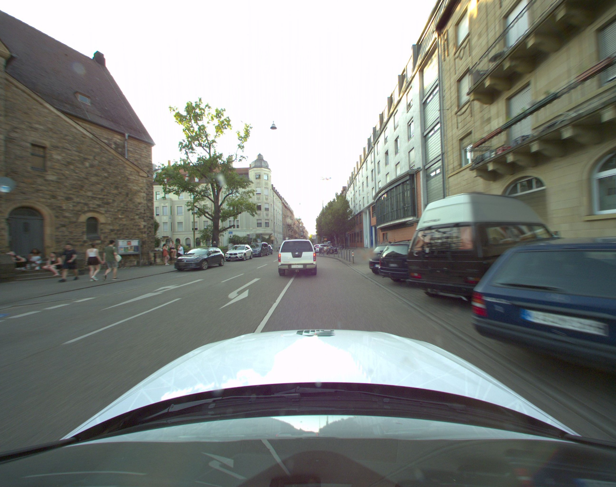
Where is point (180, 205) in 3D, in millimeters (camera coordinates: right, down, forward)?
(-29962, -8254, 52462)

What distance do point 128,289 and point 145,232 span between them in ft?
34.6

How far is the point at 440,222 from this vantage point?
5492 millimetres

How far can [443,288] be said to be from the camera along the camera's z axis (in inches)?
200

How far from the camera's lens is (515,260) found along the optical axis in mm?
2804

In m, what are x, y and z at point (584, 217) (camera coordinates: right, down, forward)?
(8.65, -0.77, 7.32)

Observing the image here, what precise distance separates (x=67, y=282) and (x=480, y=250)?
15462mm

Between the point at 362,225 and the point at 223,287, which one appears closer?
the point at 223,287

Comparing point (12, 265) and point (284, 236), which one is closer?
point (12, 265)

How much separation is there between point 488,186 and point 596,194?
4238 mm

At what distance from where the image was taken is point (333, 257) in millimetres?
24894

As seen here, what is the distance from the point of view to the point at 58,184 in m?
13.1

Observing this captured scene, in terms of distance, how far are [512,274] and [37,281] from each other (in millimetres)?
17022

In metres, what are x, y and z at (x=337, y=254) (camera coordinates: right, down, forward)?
(3.27, 1.52, 30.00)

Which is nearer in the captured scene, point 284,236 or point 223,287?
point 223,287

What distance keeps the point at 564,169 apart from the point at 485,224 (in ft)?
20.4

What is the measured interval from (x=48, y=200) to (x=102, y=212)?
8.01 feet

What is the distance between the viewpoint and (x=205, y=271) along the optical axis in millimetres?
14009

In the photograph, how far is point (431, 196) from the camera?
731 inches

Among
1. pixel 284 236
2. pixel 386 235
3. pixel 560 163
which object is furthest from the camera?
pixel 284 236

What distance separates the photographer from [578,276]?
9.53 ft

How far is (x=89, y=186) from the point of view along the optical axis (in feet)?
47.1

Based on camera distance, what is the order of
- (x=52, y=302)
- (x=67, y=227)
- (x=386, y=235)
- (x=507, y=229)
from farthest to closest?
(x=386, y=235)
(x=67, y=227)
(x=52, y=302)
(x=507, y=229)
